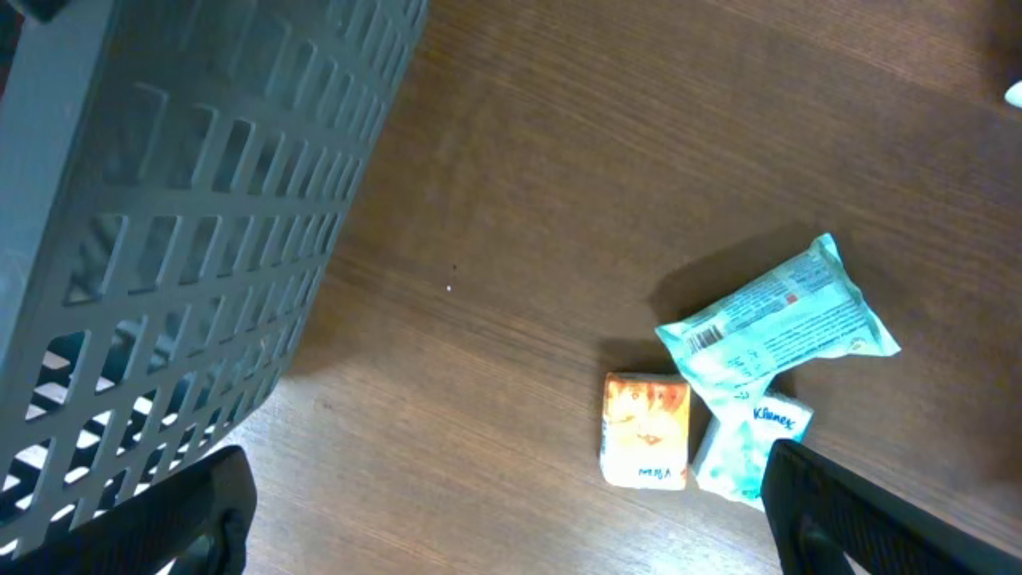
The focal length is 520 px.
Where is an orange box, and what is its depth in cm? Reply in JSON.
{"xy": [644, 448], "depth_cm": 34.7}
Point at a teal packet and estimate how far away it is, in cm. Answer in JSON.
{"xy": [796, 318], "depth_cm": 32.0}
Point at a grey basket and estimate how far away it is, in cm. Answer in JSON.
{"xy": [194, 114], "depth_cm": 16.2}
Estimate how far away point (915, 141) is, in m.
0.34
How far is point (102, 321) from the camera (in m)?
0.16
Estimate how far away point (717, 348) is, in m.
0.33
